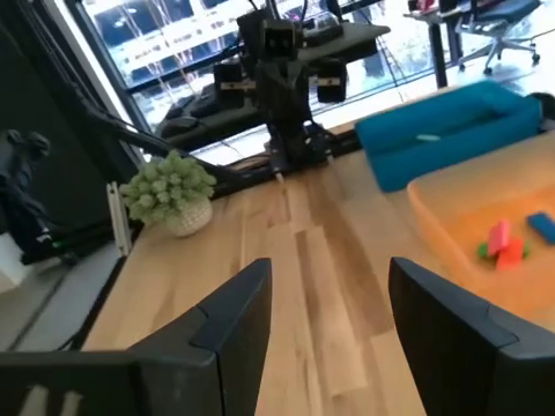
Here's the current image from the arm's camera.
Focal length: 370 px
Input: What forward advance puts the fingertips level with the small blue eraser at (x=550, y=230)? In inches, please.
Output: 10.8 inches
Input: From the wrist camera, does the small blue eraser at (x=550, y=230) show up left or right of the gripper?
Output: right
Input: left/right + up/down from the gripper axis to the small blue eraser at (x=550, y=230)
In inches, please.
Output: right: 10.3 inches, then down: 4.3 inches
